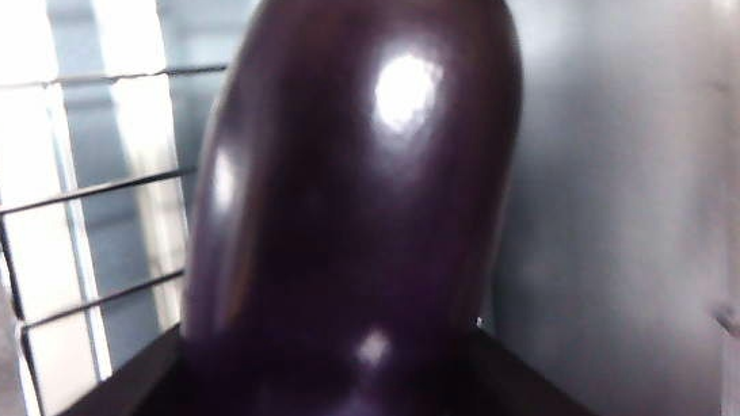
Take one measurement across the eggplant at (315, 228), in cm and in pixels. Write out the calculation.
Actual size ≈ 4.8 cm
Edges: (194, 204), (488, 264)
Size in pixels = √((488 − 194)² + (264 − 204)²) = 300 px
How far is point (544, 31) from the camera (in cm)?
27.9
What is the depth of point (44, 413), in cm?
19.7
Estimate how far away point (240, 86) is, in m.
0.091
